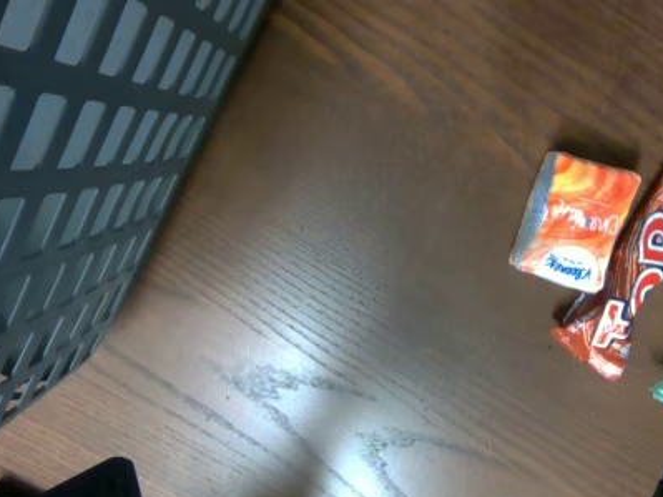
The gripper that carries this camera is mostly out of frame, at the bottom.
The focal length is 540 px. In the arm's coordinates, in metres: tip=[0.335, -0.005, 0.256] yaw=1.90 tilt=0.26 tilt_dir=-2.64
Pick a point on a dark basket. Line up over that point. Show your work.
Dark basket: pixel (40, 102)
Where the gripper would land: (409, 268)
Error right in the image: about -0.113 m
Error up in the image: about 0.078 m
Image right, in the arm's axes = (cos(yaw), sin(yaw)) = (cos(1.90), sin(1.90)) = (-0.323, 0.946)
Image up, in the arm's axes = (-sin(yaw), cos(yaw)) = (-0.946, -0.323)
Move = error right * image right + error up * image up = -0.113 * (-0.323, 0.946) + 0.078 * (-0.946, -0.323) = (-0.037, -0.132) m
New position = tip + move = (0.335, -0.005) + (-0.037, -0.132) = (0.298, -0.137) m
Distance to move = sqrt((-0.037)^2 + (-0.132)^2) = 0.137 m
Already lined up (within 0.02 m)? 0.137 >= 0.02, so no
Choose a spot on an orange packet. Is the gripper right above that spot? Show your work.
Orange packet: pixel (582, 193)
Where the gripper would land: (409, 268)
Error right in the image: about 0.097 m
Error up in the image: about 0.050 m
Image right, in the arm's axes = (cos(yaw), sin(yaw)) = (cos(1.90), sin(1.90)) = (-0.323, 0.946)
Image up, in the arm's axes = (-sin(yaw), cos(yaw)) = (-0.946, -0.323)
Move = error right * image right + error up * image up = 0.097 * (-0.323, 0.946) + 0.050 * (-0.946, -0.323) = (-0.079, 0.076) m
New position = tip + move = (0.335, -0.005) + (-0.079, 0.076) = (0.256, 0.071) m
Distance to move = sqrt((-0.079)^2 + 0.076^2) = 0.110 m
Lined up (within 0.02 m)? 0.110 >= 0.02, so no
